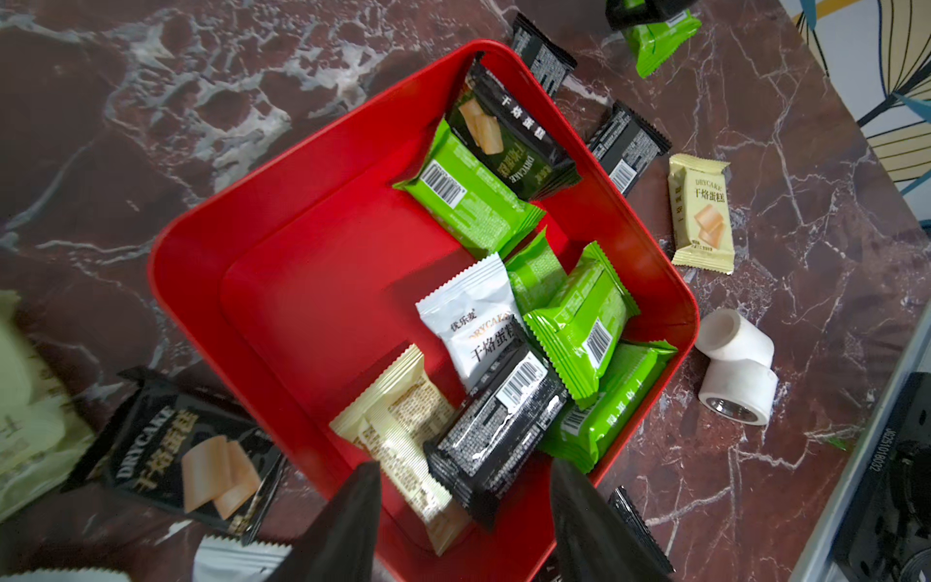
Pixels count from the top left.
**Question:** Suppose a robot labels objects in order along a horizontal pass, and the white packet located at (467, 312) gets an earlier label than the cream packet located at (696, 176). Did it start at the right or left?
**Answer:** Left.

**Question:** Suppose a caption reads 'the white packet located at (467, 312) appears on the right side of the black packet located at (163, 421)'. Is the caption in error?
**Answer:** No.

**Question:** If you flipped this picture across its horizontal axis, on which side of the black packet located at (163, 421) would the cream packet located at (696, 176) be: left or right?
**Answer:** Right.

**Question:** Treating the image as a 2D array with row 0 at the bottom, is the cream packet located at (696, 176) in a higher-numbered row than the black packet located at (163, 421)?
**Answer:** Yes.

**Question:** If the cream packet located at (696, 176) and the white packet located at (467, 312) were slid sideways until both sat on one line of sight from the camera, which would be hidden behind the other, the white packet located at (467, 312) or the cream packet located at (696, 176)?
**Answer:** The cream packet.

